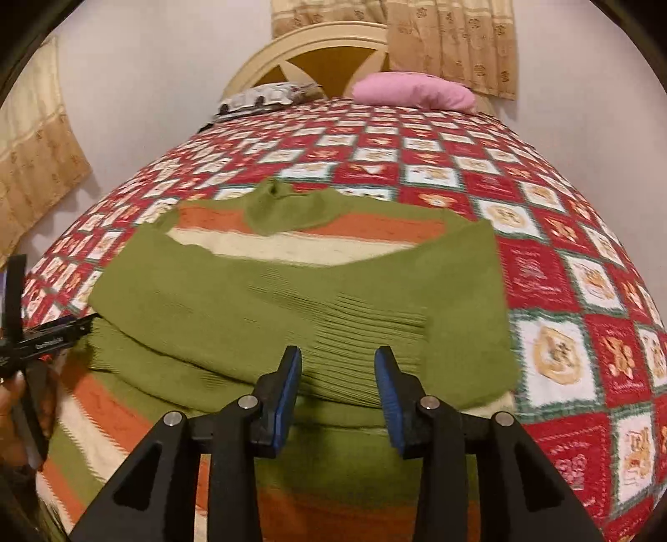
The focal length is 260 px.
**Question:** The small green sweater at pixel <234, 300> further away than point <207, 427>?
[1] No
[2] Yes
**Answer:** [2]

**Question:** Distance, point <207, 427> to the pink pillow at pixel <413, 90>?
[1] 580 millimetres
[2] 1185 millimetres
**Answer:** [2]

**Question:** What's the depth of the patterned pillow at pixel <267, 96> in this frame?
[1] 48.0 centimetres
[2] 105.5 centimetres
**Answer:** [2]

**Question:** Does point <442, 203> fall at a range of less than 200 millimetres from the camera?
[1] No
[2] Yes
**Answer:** [1]

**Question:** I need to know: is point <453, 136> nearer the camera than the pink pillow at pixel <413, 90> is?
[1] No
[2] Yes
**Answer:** [2]

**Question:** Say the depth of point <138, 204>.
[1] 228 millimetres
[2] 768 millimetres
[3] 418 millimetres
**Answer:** [3]

